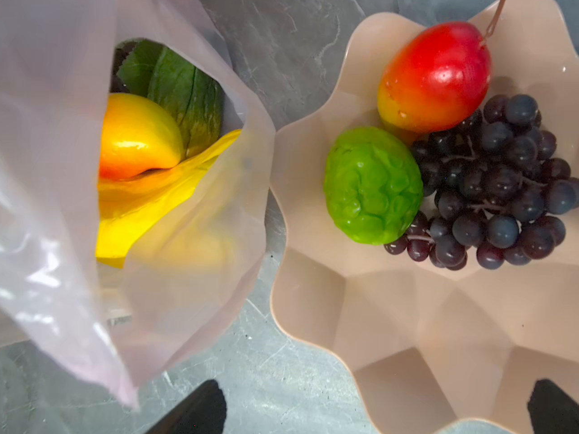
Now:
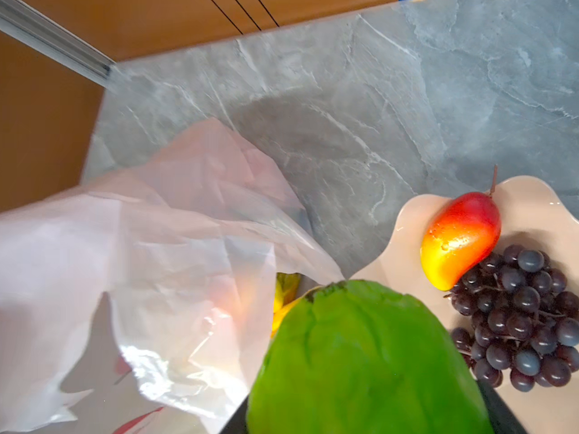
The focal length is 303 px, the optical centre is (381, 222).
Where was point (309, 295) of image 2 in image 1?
moved
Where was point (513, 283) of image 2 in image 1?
[496, 139]
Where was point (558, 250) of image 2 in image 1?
[549, 113]
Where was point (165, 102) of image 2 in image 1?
out of view
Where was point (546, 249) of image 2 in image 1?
[539, 111]
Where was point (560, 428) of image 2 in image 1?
[522, 314]
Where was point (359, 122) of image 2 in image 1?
out of view
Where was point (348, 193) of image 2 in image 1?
[288, 27]
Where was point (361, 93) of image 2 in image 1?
out of view
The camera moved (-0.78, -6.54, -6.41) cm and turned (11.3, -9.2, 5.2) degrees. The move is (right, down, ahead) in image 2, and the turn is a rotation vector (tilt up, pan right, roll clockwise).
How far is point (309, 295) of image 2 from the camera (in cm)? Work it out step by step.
Match in image 1: it moved, so can't triangulate
Estimated depth ≈ 8.5 cm
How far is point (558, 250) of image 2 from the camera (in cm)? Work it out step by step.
Match in image 1: (549, 113)
Lens distortion: small, but non-square pixels can throw off triangulation
Estimated depth ≈ 26.2 cm
